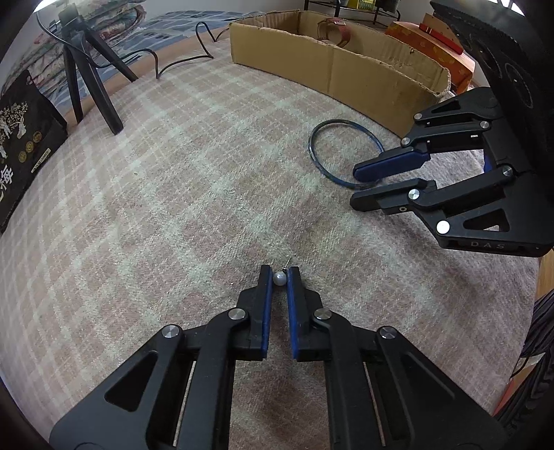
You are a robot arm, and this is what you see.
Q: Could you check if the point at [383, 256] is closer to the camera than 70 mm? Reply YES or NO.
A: NO
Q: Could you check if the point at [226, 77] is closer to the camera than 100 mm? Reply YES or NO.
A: NO
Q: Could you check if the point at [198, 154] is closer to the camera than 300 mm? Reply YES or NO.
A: YES
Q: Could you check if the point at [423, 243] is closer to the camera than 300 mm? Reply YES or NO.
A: YES
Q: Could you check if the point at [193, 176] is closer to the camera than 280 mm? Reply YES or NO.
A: YES
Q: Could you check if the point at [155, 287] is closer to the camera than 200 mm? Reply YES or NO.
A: YES
